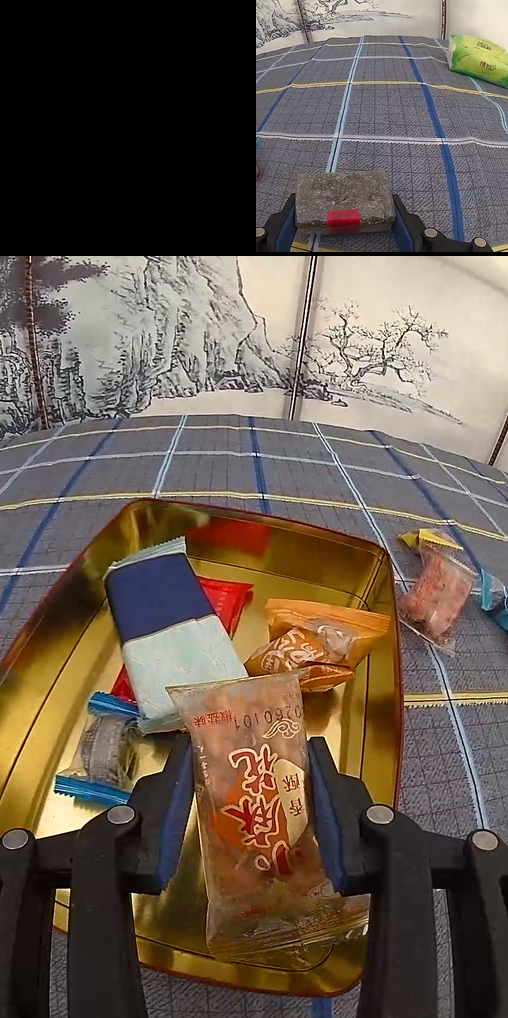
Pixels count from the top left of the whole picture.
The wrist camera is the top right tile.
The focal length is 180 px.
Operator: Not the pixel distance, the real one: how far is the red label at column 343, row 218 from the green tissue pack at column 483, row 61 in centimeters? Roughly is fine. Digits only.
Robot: 31
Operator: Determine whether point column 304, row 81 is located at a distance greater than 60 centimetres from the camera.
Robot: No
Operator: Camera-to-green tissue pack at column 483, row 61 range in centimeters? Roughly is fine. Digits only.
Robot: 26
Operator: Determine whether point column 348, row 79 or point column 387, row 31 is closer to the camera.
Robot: point column 348, row 79
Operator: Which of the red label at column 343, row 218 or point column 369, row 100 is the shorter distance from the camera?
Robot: red label at column 343, row 218
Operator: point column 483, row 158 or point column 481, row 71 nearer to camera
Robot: point column 483, row 158
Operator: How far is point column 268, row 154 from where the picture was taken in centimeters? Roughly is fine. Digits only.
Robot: 15
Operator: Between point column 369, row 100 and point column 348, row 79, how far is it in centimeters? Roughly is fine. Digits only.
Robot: 7
